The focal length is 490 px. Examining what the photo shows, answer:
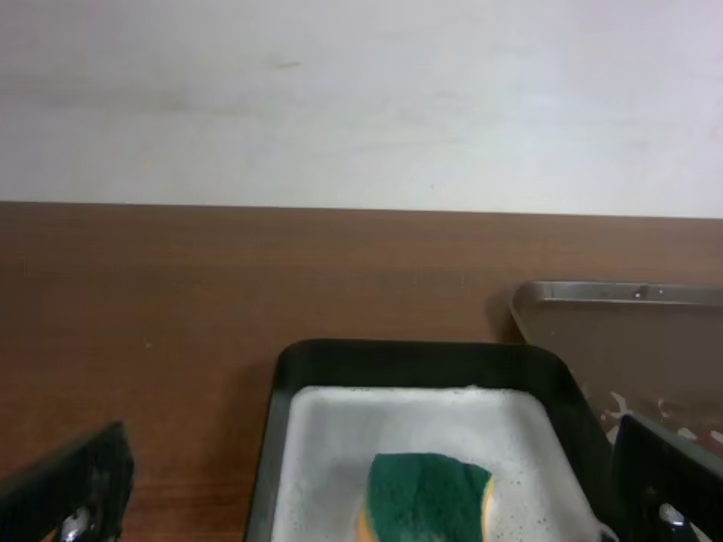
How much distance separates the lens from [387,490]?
0.238m

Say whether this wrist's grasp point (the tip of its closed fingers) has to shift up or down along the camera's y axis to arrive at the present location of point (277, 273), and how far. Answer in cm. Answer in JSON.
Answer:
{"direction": "up", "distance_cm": 3.2}

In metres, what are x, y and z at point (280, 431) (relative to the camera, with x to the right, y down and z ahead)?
(-0.049, 0.098, 0.300)

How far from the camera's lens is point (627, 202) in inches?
25.82

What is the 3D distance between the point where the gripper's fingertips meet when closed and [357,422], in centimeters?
22.6

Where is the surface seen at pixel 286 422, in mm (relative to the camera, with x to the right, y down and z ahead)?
(-47, 95, 308)

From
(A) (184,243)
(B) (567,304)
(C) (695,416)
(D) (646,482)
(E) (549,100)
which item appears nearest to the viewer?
(D) (646,482)

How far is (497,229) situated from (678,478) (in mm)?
546

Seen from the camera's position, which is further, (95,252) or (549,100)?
(549,100)

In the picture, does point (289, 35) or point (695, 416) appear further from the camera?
point (289, 35)

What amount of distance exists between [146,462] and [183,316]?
0.148 m

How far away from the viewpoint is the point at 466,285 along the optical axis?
0.478m

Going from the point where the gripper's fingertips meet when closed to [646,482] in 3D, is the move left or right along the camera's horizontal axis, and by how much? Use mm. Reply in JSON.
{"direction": "right", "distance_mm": 48}

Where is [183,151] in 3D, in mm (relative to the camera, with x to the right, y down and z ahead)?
(-211, -142, 586)

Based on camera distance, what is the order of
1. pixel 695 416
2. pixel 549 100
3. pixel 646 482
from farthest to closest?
pixel 549 100
pixel 695 416
pixel 646 482

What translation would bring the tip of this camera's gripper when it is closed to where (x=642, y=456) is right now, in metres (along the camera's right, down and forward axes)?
(0.048, -0.001, -0.011)

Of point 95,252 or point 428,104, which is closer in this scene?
point 95,252

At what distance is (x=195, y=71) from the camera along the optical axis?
1.785ft

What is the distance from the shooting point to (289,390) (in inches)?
12.89

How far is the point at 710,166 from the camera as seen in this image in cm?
63.8

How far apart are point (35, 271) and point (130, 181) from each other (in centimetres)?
17.8

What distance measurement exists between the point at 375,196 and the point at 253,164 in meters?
0.156

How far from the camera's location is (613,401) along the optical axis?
1.125ft

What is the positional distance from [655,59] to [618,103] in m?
0.061

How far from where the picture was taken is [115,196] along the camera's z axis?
60.7 cm

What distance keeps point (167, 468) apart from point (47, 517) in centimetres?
23.0

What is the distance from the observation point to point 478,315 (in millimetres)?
434
